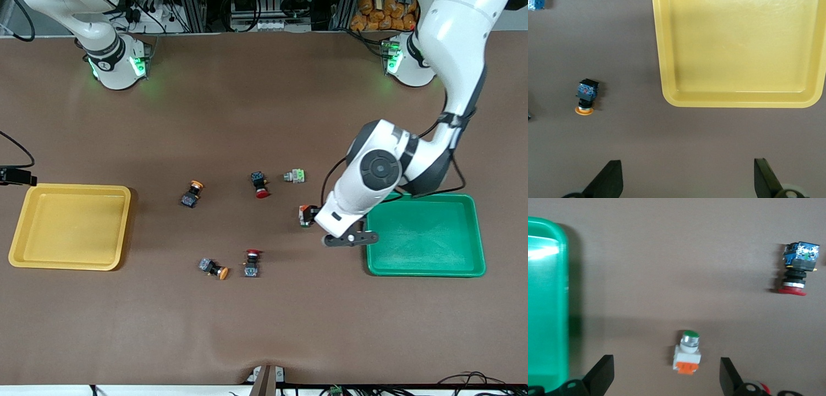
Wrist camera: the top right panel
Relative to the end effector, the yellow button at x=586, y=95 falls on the left.
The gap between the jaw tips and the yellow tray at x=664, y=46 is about thirteen inches.
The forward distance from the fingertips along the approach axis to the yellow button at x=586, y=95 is fourteen inches.
